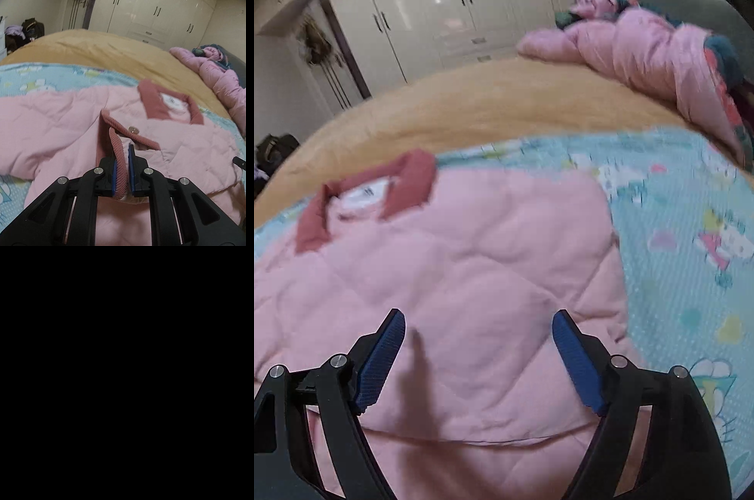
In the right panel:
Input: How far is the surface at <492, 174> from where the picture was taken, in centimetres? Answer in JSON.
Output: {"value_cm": 25.1}
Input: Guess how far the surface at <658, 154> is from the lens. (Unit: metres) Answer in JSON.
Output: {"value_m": 0.279}
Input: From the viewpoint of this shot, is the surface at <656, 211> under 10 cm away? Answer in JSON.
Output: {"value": false}
